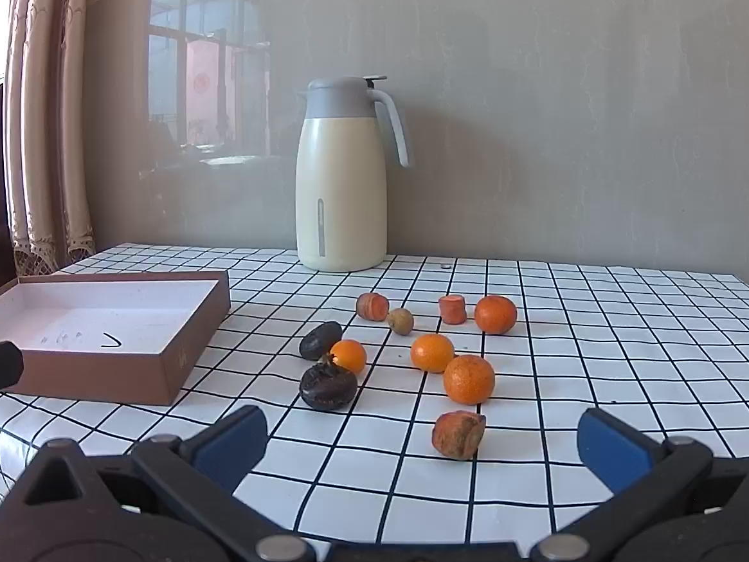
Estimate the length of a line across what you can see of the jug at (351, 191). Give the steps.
True span ≈ 27.1 cm
Opposite edges: (348, 271), (356, 77)
Span in pixels = √((356 − 348)² + (271 − 77)²) = 194 px
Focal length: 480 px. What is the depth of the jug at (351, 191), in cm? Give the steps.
Depth = focal length × true span ÷ span in pixels = 480 × 27.1 ÷ 194 = 67.1 cm
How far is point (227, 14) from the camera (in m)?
0.693
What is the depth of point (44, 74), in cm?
64.1
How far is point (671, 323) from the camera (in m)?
0.514
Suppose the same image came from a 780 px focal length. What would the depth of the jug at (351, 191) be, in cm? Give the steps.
Depth = focal length × true span ÷ span in pixels = 780 × 27.1 ÷ 194 = 109.0 cm
